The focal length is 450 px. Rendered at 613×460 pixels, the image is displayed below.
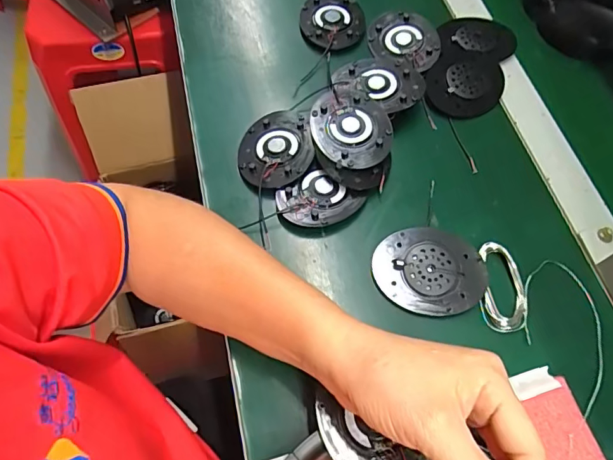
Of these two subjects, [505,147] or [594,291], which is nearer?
[594,291]

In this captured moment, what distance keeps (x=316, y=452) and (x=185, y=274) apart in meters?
0.141

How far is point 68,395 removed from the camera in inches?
9.86

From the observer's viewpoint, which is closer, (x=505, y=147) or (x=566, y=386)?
(x=566, y=386)

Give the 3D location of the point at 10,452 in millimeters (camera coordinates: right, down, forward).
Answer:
(-134, 101, 206)

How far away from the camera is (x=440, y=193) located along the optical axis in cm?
38.7

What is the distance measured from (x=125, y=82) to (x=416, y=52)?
23.10 inches

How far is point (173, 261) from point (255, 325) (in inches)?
2.92

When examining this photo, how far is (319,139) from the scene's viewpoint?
395 millimetres

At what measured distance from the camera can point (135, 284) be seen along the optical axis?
32.8 centimetres

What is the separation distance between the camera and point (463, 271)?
13.73 inches

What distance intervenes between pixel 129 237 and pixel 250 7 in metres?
0.304

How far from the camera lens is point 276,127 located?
1.353ft

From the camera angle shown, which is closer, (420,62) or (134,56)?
(420,62)

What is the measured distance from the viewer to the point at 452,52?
0.449m

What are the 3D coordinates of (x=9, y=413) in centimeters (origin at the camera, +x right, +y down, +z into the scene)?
(-14.0, 8.6, 21.4)

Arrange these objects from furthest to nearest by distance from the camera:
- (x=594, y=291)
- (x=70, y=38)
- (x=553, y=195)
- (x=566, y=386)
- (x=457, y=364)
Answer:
(x=70, y=38)
(x=553, y=195)
(x=594, y=291)
(x=566, y=386)
(x=457, y=364)

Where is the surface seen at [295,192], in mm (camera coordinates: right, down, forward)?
(-9, -32, 380)

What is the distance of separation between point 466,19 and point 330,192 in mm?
264

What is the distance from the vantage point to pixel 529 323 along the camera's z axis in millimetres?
338

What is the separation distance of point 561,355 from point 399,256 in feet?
0.450

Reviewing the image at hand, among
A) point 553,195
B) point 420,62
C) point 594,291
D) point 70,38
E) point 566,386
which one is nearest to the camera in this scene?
point 566,386

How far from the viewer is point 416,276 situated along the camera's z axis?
0.348 metres
